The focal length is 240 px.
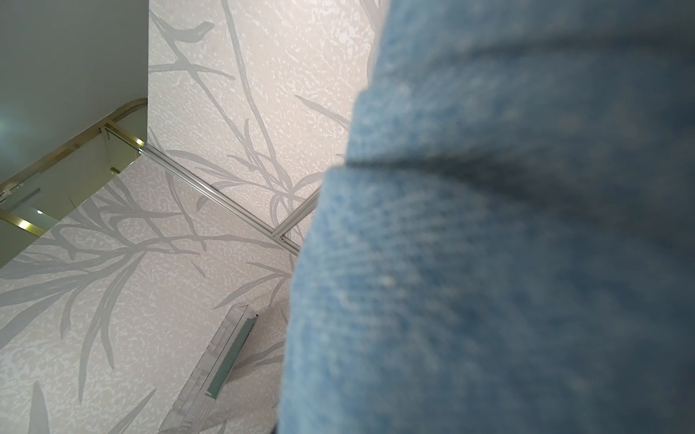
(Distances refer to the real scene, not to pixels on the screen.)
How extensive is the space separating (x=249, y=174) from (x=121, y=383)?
649 millimetres

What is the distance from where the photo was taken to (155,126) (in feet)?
2.60

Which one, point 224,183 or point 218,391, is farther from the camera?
point 224,183

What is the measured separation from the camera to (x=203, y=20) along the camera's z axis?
515 mm

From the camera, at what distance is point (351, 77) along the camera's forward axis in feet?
1.69

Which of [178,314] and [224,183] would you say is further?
[224,183]

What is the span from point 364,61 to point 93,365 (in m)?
0.97

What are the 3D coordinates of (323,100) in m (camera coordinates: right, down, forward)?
(-0.039, -0.257, 0.569)

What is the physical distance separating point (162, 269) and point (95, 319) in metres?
0.19

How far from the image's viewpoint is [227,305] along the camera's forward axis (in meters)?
0.87

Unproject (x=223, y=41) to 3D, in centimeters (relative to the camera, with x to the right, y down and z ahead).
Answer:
(-25.6, -36.4, 53.5)

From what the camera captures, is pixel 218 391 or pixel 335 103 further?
pixel 218 391

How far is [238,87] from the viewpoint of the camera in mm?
608

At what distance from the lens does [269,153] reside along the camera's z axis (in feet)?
2.42

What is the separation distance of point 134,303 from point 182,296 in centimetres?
12.2

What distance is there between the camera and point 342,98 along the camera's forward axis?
552mm

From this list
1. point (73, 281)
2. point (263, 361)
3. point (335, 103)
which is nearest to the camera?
point (335, 103)

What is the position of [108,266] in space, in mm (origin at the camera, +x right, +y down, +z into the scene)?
(-687, 134, 721)

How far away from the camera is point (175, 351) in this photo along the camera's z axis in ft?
2.44

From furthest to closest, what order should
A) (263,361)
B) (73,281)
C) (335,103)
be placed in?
(263,361)
(73,281)
(335,103)

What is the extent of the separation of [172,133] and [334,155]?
1.816ft

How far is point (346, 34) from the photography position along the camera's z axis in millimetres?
461

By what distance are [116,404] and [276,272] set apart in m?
0.55
